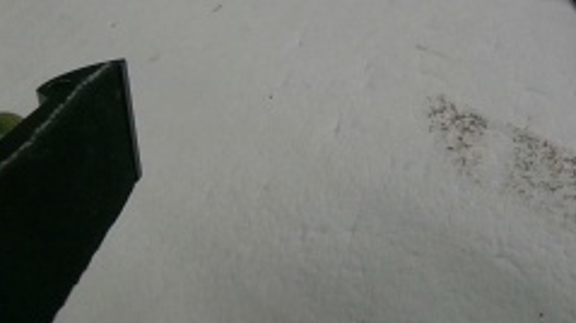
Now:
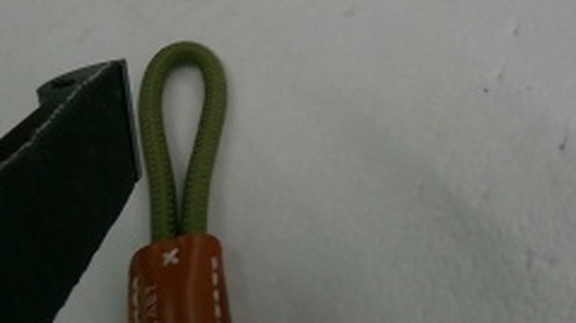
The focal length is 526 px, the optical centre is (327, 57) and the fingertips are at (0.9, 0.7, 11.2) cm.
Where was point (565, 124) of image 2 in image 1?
[339, 110]
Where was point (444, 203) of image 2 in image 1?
[229, 201]
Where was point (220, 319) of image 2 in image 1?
out of view
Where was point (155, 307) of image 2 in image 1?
out of view
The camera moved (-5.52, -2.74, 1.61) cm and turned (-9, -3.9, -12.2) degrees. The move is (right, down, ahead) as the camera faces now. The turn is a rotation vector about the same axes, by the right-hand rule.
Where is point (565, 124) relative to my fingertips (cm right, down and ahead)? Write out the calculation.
Same point in image 1: (339, 110)
Lens distortion: small
With the camera's turn undone = (339, 110) rotated by (9, 3.9, 12.2) degrees = (372, 33)
Parallax in x = 372 - 565 = -193 px
Pixels from centre = 372 - 327 = 45 px
Depth = (focal length × move right - pixels from centre × move ahead) / parallax = (526 × (-5.52) - 45 × 1.61) / (-193) = (-2903.52 - 72.45) / (-193) = -2975.97 / (-193) = 15.4 cm
Right of the camera = (x - centre x) × depth / focal length = (565 - 327) × 15.4 / 526 = 7.0 cm
Down from the camera = (y - centre y) × depth / focal length = (124 - 57) × 15.4 / 526 = 2.0 cm
Offset = (right, down, depth) - fingertips = (7.0, 2.0, 15.4) - (0.9, 0.7, 11.2) = (6.1, 1.3, 4.2) cm
Between the fingers? no
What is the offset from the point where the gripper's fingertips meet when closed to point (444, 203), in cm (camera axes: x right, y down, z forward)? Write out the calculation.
Same point in image 1: (229, 201)
Lens distortion: small
With the camera's turn undone = (229, 201) rotated by (9, 3.9, 12.2) degrees = (249, 96)
Parallax in x = 249 - 444 = -195 px
Pixels from centre = 249 - 327 = -78 px
Depth = (focal length × move right - pixels from centre × move ahead) / parallax = (526 × (-5.52) - (-78) × 1.61) / (-195) = (-2903.52 - (-125.58)) / (-195) = -2777.94 / (-195) = 14.2 cm
Right of the camera = (x - centre x) × depth / focal length = (444 - 327) × 14.2 / 526 = 3.2 cm
Down from the camera = (y - centre y) × depth / focal length = (203 - 57) × 14.2 / 526 = 3.9 cm
Offset = (right, down, depth) - fingertips = (3.2, 3.9, 14.2) - (0.9, 0.7, 11.2) = (2.3, 3.2, 3.0) cm
Between the fingers? no
